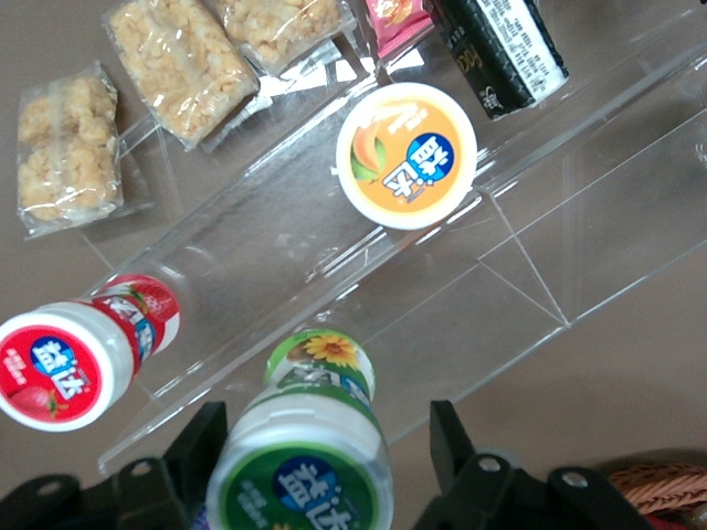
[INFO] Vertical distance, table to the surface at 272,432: 231 mm
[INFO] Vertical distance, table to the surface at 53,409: 171 mm
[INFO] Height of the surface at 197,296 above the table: 0 mm
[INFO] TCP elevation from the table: 196 mm
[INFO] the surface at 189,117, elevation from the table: 47 mm
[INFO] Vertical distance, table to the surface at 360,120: 170 mm
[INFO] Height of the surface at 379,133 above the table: 171 mm
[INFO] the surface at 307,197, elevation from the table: 0 mm
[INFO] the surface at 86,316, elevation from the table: 162 mm
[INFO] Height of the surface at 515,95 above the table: 138 mm
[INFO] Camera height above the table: 338 mm
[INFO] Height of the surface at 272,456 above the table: 232 mm
